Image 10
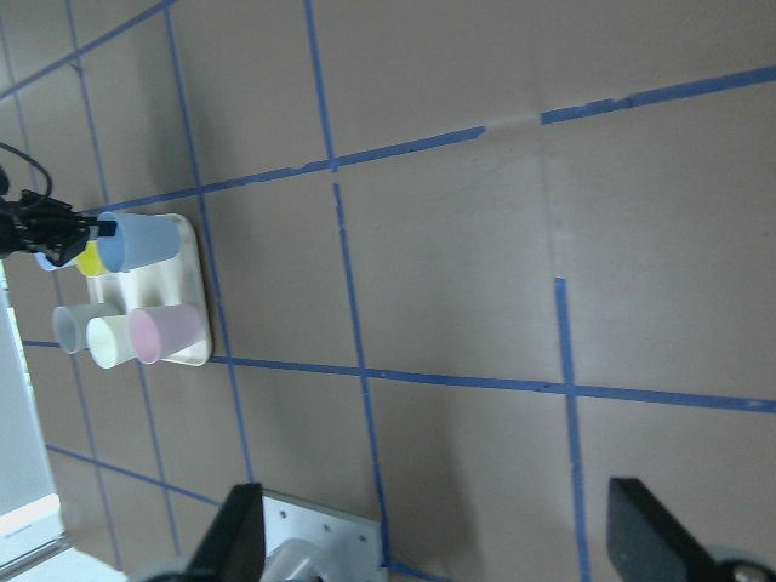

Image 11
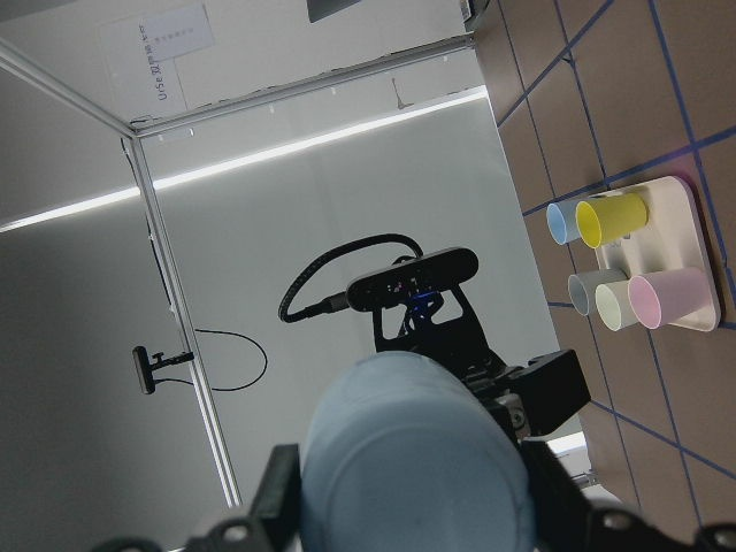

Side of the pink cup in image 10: left.
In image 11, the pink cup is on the right.
